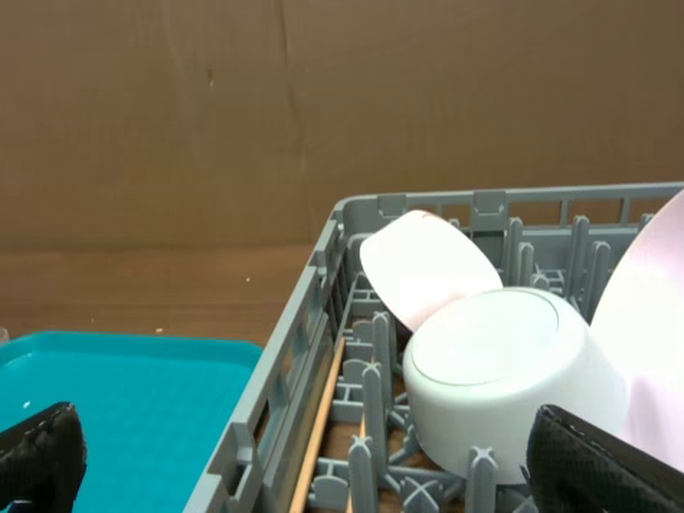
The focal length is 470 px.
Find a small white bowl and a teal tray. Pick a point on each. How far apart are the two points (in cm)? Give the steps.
Small white bowl: at (504, 355), depth ≈ 22.4 cm
Teal tray: at (153, 388), depth ≈ 40.1 cm
Difference across the image ≈ 23.5 cm
Depth difference = 40.1 - 22.4 = 17.7 cm
Straight-line distance = √(difference across the image² + depth difference²) = √(23.5² + 17.7²) = 29.4 cm
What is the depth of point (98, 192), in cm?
68.2
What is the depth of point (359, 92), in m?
0.544
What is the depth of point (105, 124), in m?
0.631
